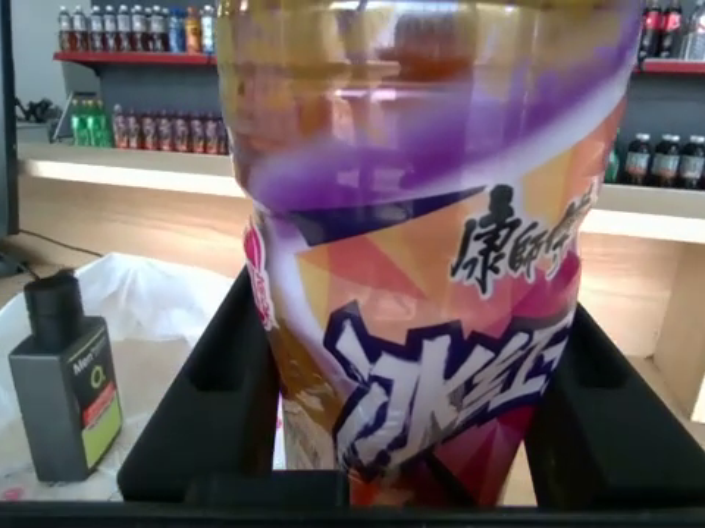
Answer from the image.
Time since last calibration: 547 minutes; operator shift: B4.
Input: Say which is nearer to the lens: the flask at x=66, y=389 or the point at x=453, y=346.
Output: point at x=453, y=346
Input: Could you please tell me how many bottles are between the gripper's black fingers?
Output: Just one.
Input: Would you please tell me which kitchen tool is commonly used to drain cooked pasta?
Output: A colander.
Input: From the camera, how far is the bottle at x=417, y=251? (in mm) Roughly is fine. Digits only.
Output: 63
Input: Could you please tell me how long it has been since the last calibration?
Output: It has been 547 minutes since the last calibration.
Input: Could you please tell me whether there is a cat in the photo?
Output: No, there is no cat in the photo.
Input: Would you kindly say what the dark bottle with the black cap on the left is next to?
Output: It is next to some crumpled white plastic.
